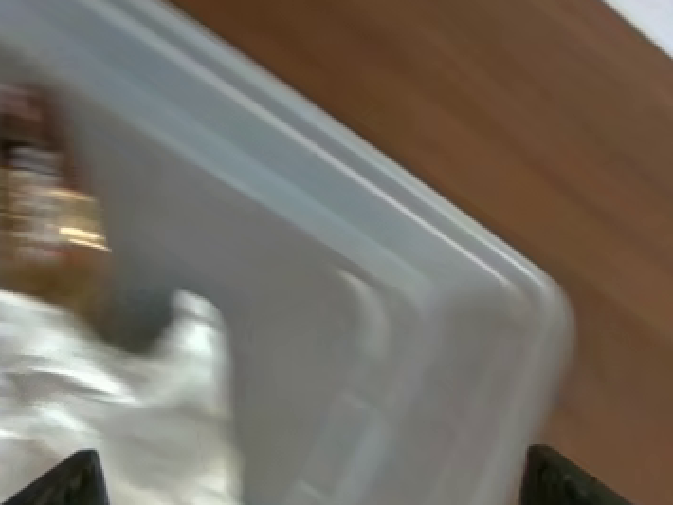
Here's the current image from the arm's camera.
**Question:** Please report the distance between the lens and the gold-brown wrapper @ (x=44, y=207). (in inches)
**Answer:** 9.6 inches

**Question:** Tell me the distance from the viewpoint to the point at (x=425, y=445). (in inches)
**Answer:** 12.5 inches

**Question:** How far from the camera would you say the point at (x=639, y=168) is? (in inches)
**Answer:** 14.3 inches

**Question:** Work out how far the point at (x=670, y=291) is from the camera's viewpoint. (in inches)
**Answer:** 14.5 inches

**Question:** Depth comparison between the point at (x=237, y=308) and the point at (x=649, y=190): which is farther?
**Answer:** the point at (x=649, y=190)

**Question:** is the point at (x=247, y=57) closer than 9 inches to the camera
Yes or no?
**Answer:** no

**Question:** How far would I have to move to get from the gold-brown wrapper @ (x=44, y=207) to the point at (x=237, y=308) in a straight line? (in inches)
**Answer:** 3.7 inches

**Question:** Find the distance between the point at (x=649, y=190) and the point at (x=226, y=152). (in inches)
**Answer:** 9.8 inches

